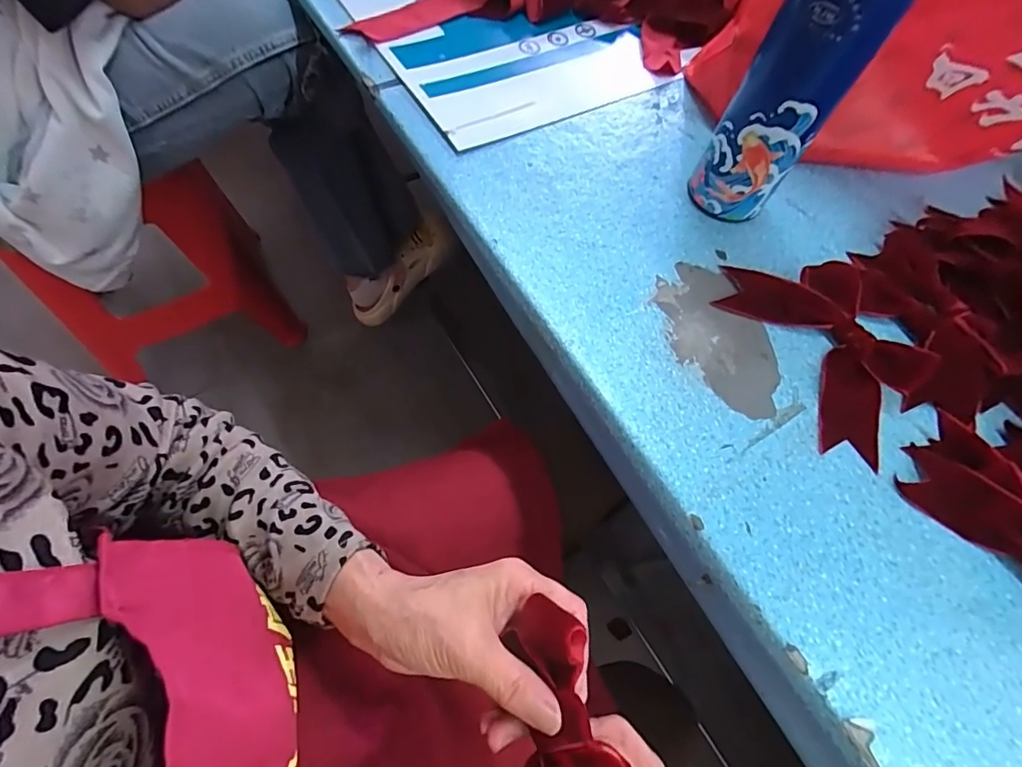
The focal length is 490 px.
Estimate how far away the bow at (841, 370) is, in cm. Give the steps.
Edges: (721, 266), (879, 435)
Real size ≈ 16.3 cm
Apparent size = √((879 - 721)² + (435 - 266)²) = 231 px
Depth = focal length · real size / apparent size = 490 · 16.3 / 231 = 34.6 cm
